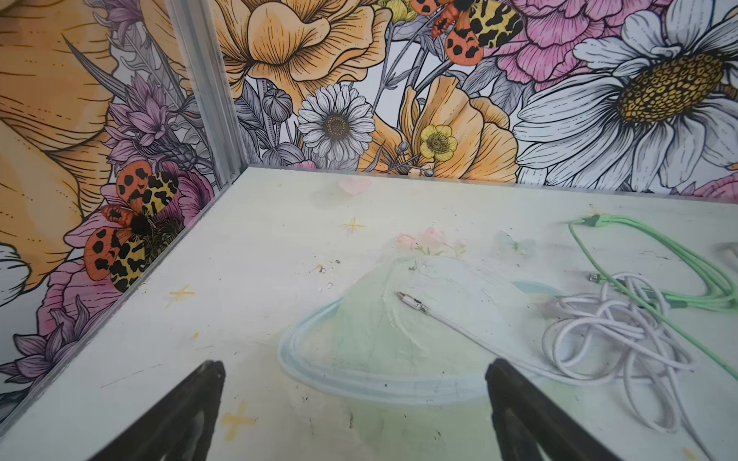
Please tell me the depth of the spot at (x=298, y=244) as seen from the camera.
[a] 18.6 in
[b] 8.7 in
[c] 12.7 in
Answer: c
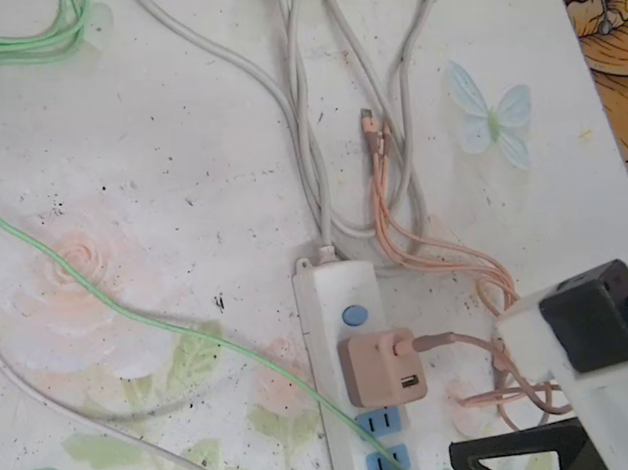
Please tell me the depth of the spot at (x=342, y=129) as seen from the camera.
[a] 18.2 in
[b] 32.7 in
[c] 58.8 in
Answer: a
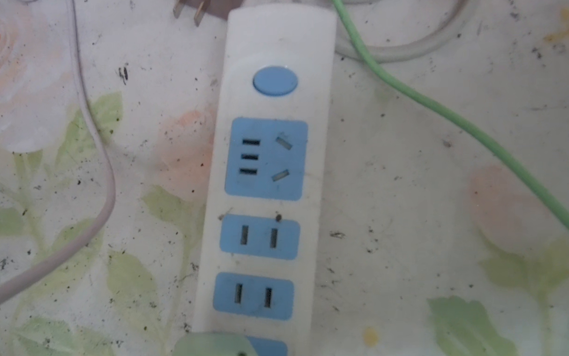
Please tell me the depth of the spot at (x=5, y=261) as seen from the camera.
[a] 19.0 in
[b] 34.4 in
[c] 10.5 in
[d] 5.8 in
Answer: d
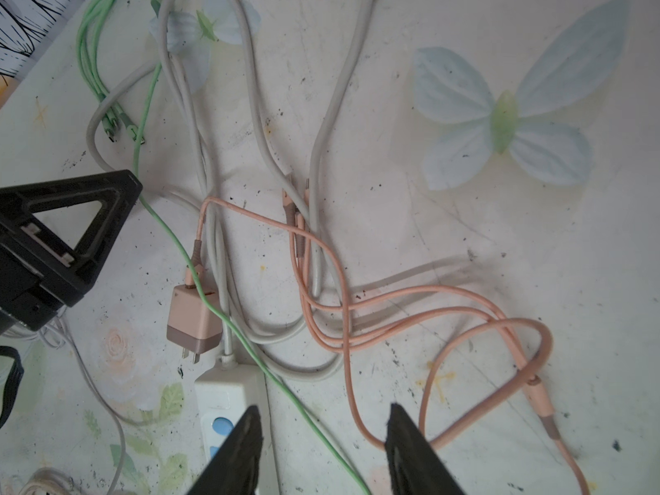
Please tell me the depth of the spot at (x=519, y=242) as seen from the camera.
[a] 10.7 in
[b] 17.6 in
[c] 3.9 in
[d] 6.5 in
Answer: d
